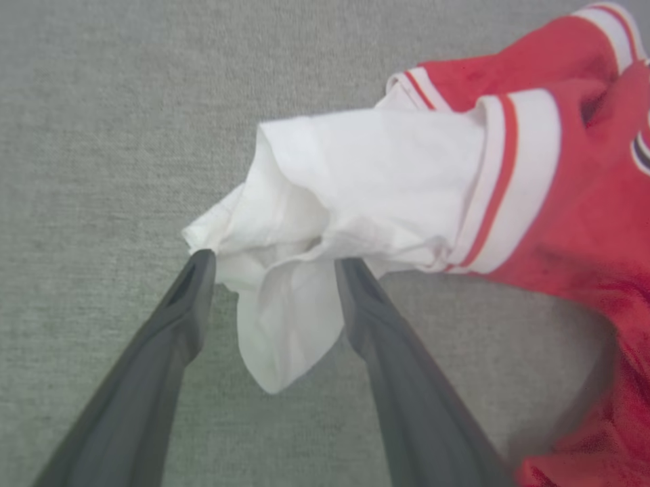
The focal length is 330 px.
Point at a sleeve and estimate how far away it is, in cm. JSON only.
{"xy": [586, 46], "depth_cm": 13.2}
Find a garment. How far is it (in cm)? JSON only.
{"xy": [580, 212], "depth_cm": 10.7}
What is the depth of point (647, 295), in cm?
10.6
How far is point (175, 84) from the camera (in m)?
0.14
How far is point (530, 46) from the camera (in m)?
0.14
